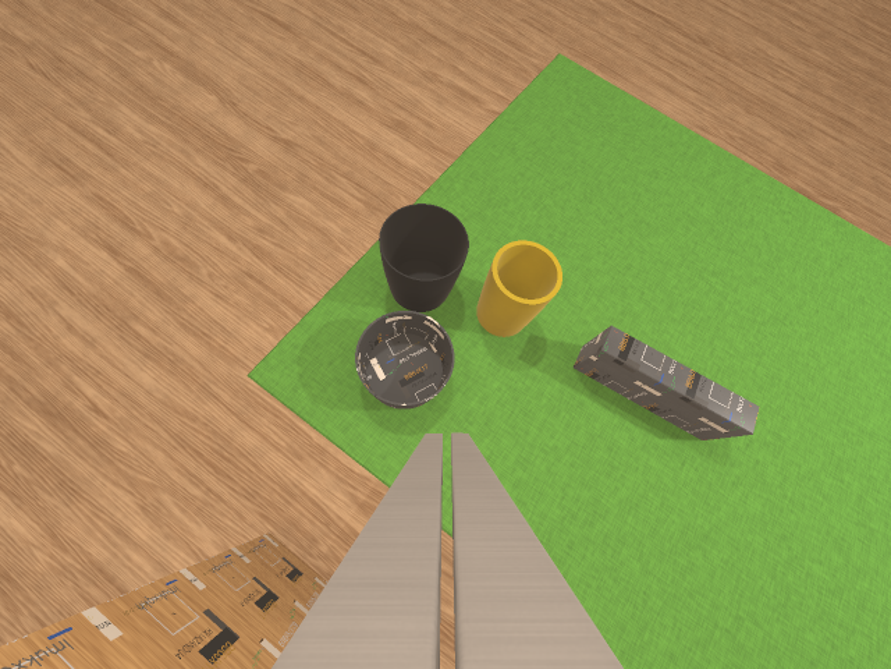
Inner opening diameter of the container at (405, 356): 9 centimeters
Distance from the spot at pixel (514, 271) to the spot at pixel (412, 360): 14 centimeters
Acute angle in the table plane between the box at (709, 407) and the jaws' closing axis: 30 deg
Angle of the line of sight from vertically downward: 21 deg
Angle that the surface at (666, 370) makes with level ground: 0 deg
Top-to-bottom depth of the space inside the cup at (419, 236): 9 centimeters
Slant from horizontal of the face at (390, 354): 0 deg
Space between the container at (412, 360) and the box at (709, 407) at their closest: 14 centimeters
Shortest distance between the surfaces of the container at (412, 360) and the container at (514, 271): 5 centimeters
